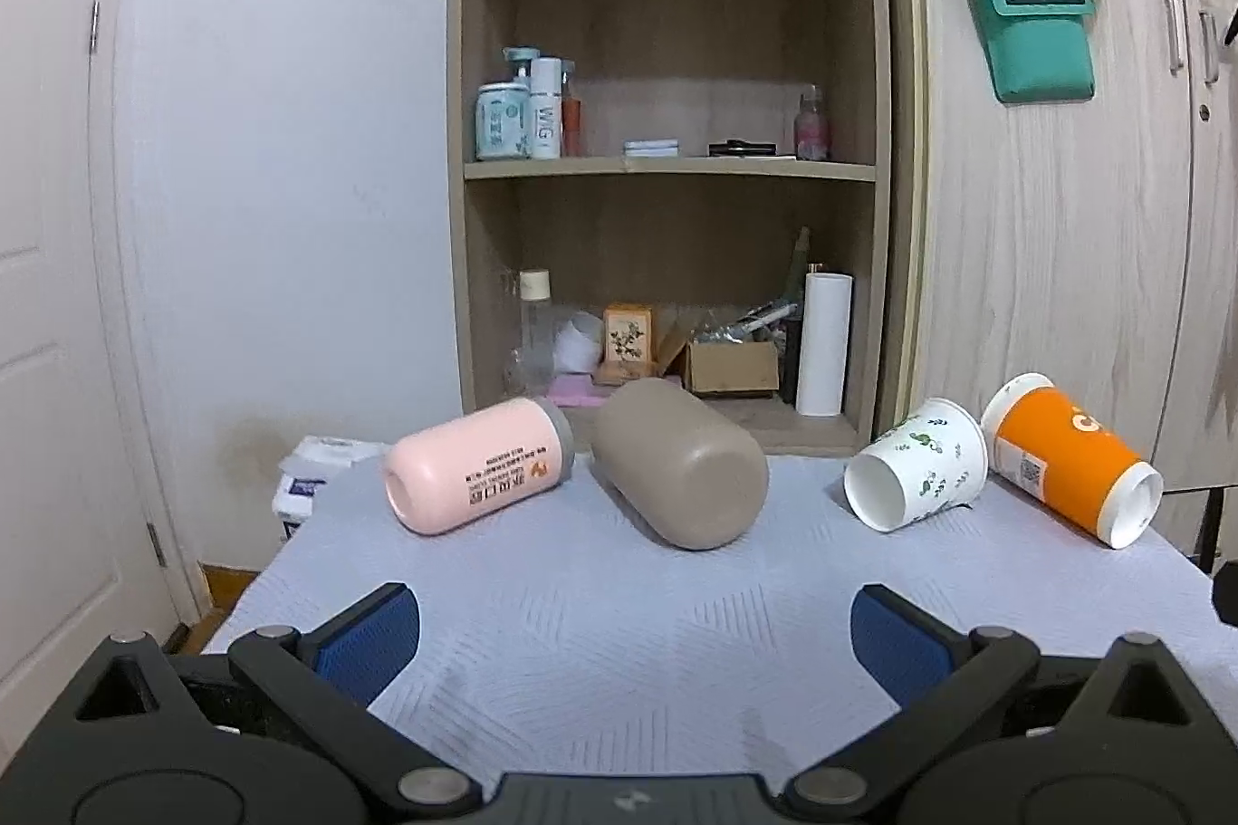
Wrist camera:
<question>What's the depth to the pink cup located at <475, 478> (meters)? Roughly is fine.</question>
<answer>Its depth is about 0.38 meters.</answer>
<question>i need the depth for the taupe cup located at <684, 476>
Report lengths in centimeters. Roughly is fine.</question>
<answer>Around 35 centimeters.</answer>
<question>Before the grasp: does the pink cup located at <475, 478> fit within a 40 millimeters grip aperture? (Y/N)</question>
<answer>N.</answer>
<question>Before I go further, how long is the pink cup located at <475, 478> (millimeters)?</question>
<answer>around 119 millimeters</answer>
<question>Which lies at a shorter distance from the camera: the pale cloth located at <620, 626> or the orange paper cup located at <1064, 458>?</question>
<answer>Closer: the pale cloth</answer>
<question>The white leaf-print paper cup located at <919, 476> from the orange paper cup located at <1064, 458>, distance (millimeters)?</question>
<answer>That's roughly 121 millimeters.</answer>
